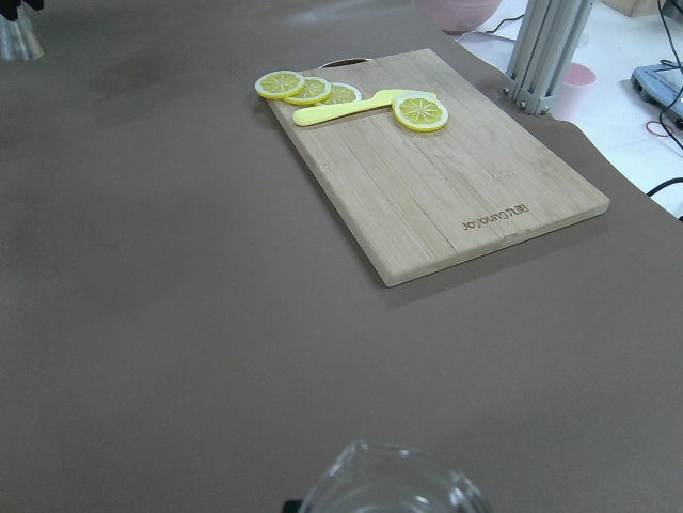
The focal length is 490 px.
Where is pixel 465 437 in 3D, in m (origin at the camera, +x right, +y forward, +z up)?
(0.080, 0.322, -0.119)

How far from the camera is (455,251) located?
41.1cm

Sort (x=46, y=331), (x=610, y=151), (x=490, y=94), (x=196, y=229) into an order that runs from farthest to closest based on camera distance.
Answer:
(x=610, y=151) > (x=490, y=94) > (x=196, y=229) > (x=46, y=331)

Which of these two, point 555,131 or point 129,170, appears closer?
point 129,170

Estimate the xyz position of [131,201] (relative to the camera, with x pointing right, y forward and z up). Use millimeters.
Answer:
(-195, 456, 49)

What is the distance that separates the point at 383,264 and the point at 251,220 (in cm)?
13.1

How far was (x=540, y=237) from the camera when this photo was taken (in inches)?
17.75

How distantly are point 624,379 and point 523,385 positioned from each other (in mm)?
76

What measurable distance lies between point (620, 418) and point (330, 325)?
0.693 ft

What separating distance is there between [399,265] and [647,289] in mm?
213

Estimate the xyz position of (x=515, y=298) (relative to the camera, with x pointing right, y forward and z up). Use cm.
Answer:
(14.1, 40.2, -3.6)

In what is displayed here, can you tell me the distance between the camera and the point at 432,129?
0.524m

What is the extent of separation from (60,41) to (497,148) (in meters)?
0.585

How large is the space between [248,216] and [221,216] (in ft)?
0.079

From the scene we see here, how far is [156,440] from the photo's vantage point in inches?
12.20

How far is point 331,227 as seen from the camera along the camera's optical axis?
447mm

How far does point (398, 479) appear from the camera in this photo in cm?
30.4

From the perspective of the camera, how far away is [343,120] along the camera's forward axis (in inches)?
20.98

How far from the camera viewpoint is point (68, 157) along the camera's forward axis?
494 mm

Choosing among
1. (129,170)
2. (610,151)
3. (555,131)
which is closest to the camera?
(129,170)

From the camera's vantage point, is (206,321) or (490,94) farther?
(490,94)

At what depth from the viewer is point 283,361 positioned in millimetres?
352

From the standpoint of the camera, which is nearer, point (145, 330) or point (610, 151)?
point (145, 330)
